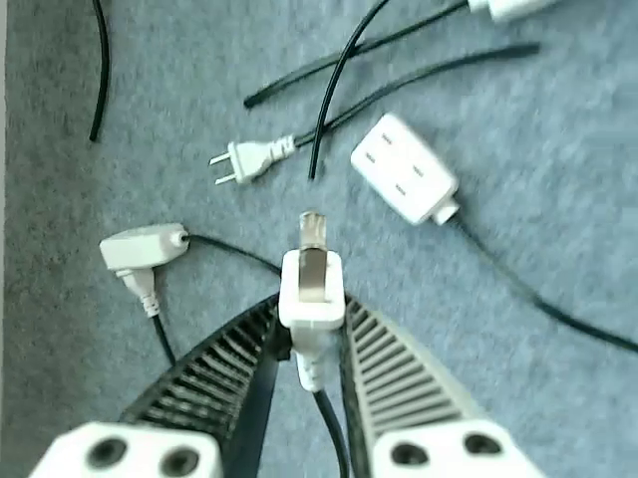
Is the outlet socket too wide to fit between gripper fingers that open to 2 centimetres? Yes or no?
Yes
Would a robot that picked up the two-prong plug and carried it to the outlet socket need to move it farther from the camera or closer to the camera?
Farther
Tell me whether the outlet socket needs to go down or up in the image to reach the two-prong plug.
Down
